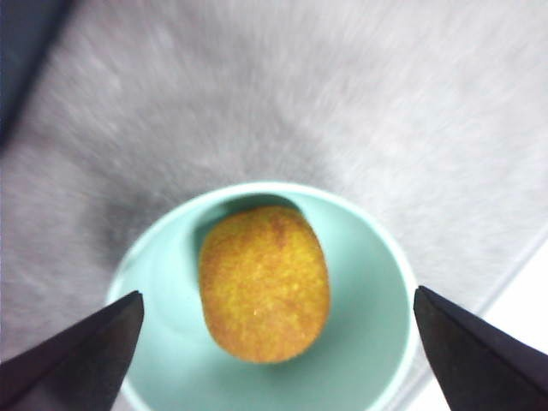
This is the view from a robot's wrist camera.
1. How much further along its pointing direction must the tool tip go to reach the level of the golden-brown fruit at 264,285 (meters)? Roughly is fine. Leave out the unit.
0.03
